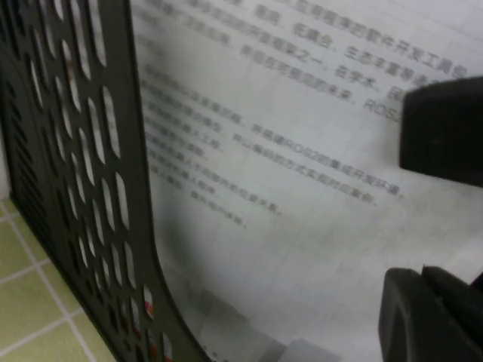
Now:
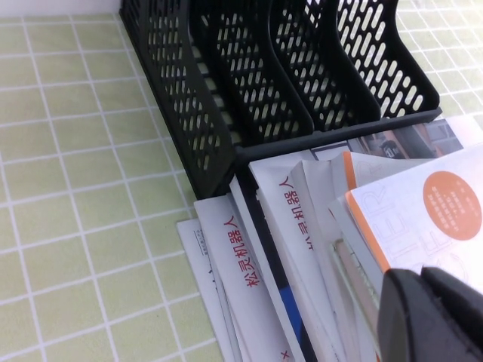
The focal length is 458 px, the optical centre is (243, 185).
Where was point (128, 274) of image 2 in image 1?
out of view
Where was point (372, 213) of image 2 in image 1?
out of view
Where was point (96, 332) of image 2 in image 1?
out of view
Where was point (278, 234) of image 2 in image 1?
out of view
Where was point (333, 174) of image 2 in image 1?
out of view
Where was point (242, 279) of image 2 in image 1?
out of view
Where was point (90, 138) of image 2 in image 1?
out of view
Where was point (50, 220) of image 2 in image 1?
out of view
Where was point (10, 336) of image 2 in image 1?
out of view
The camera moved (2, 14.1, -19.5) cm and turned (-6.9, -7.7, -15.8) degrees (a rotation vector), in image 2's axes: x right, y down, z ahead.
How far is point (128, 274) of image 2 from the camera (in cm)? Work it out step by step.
Same point in image 1: out of view, so can't triangulate
Estimated depth ≈ 39.2 cm
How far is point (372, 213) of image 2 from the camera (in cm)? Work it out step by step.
Same point in image 1: out of view, so can't triangulate
Estimated depth ≈ 29.3 cm
